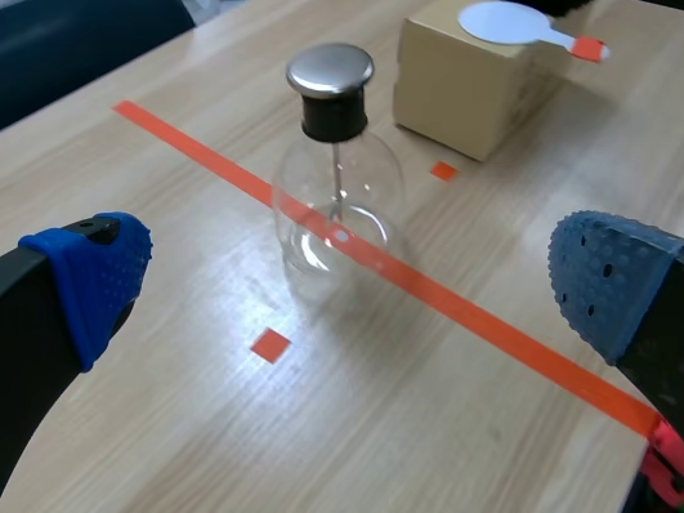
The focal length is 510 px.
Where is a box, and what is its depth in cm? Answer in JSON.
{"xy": [465, 88], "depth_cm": 40.9}
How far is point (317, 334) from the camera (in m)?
0.340
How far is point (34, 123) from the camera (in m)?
0.524
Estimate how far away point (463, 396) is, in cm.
30.6
